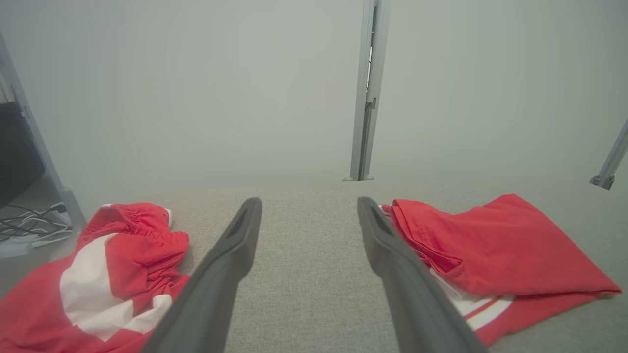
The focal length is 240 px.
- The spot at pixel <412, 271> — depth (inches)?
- It's 2.6 inches away.
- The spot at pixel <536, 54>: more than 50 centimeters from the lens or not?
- yes
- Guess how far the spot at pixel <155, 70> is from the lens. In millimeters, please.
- Depth: 647 millimeters.
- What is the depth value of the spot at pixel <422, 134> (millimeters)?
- Roughly 796 millimeters from the viewpoint.
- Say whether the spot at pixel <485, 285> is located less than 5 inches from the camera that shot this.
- no
